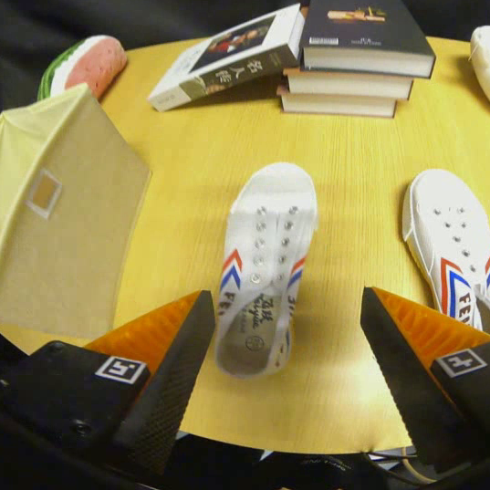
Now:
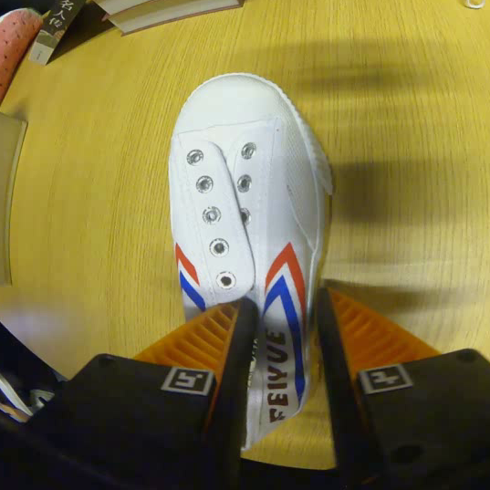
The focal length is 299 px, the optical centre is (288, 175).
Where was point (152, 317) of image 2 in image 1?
hidden
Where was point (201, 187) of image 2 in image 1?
[454, 225]
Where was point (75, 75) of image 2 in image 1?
[222, 133]
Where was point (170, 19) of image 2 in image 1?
[334, 113]
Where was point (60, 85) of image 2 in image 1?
[200, 138]
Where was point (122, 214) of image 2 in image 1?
[337, 256]
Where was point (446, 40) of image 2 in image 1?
out of view
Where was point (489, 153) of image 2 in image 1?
out of view
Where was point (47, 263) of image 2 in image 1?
hidden
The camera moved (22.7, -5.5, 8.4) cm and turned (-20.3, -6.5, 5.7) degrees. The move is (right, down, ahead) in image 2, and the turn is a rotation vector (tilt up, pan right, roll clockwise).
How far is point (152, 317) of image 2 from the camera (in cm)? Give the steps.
Match in image 1: hidden, so can't triangulate
Depth by eye ≈ 18.8 cm
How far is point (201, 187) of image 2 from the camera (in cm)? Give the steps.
Match in image 1: (454, 225)
Lens distortion: too large to triangulate
Depth by eye ≈ 14.5 cm
